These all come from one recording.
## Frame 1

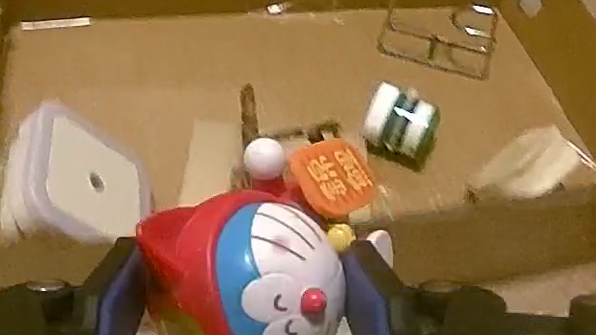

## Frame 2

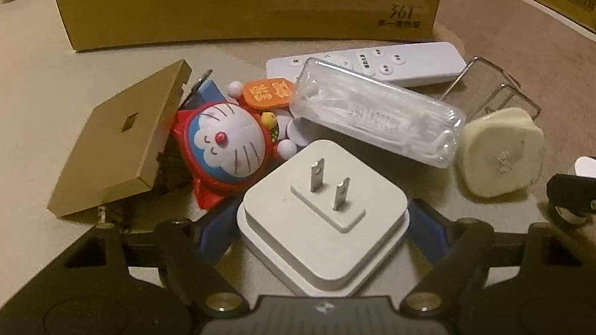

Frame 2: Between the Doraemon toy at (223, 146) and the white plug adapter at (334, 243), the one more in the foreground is the white plug adapter.
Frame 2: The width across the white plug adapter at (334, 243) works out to 0.060 m.
